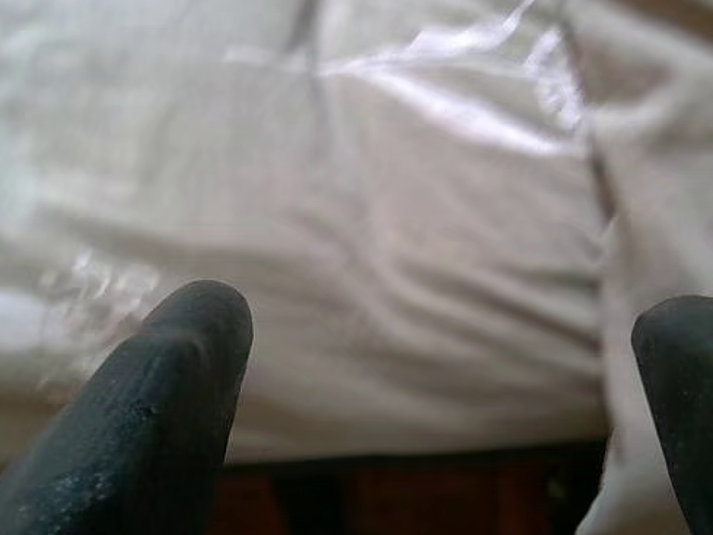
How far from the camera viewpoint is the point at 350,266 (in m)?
0.253

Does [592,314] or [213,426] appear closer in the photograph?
[213,426]

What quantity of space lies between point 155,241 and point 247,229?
0.118 ft

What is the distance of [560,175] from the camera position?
0.263m

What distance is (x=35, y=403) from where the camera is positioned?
0.243 meters

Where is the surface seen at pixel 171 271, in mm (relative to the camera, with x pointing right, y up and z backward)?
(-73, -2, -240)

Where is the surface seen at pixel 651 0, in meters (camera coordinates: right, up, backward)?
(0.107, 0.098, -0.208)

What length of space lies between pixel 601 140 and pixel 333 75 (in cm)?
12.0

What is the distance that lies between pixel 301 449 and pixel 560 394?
124mm

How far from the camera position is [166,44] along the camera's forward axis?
0.255 metres

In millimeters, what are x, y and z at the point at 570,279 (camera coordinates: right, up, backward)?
(97, -5, -260)

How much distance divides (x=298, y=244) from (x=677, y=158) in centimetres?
15.0

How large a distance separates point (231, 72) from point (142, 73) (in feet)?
0.117

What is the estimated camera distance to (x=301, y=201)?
253mm

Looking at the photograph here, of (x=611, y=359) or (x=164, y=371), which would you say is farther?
(x=611, y=359)

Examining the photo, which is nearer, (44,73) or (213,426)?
(213,426)

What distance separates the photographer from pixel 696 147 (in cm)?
19.8

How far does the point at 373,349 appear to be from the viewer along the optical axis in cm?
25.8

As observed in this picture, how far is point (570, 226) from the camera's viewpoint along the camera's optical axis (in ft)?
0.853

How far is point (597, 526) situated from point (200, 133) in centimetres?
24.9

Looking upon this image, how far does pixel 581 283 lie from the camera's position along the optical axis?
25.9cm
